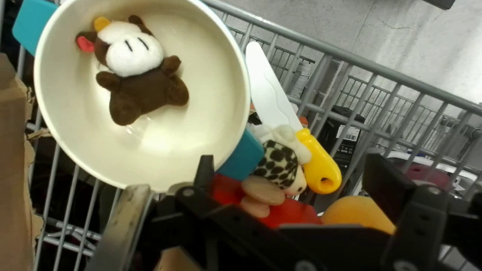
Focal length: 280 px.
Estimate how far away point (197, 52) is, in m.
0.20
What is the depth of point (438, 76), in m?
0.91
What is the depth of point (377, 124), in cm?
21.9
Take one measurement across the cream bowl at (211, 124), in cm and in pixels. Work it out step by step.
Actual size ≈ 12.7 cm
Opposite edges: (37, 96), (249, 96)
Size in the image = 249 − 37 = 212 px
